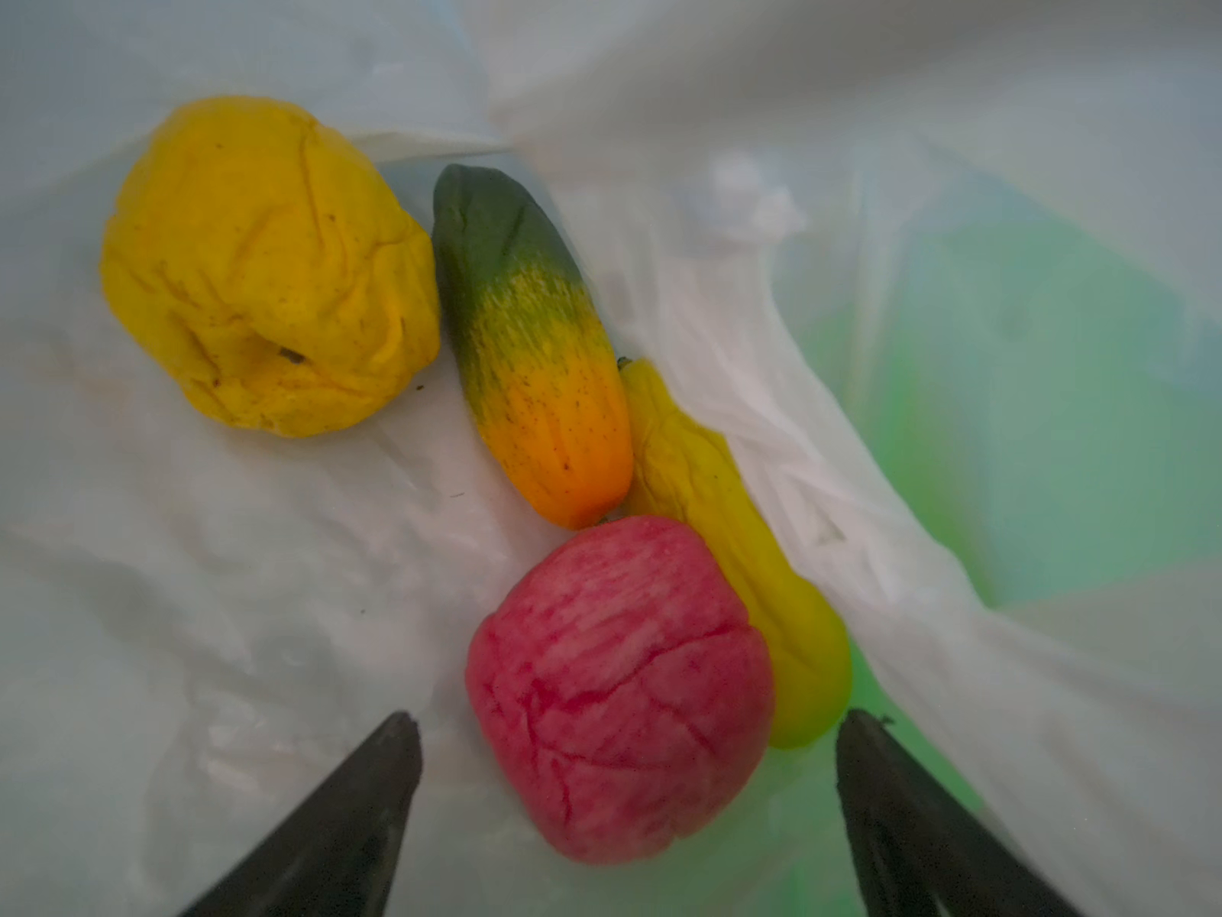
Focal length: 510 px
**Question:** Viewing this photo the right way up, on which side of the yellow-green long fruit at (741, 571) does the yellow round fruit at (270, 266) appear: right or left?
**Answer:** Left.

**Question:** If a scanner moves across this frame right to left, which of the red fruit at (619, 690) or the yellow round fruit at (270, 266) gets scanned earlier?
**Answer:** The red fruit.

